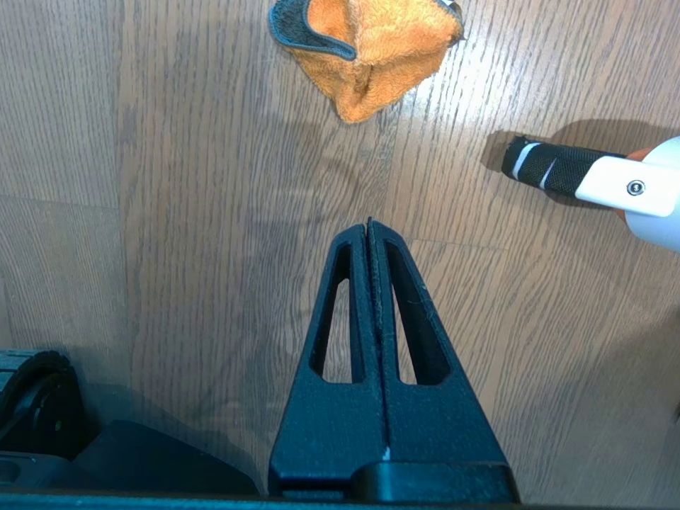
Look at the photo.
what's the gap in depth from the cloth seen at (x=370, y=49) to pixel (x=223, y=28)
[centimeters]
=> Just about 5.4 cm.
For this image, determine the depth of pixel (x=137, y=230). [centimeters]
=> Approximately 44.0 cm.
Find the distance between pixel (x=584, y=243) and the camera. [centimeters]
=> I'd say 44.8 cm.
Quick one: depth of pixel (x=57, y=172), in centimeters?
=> 42.0 cm or so.
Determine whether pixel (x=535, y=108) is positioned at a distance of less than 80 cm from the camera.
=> yes
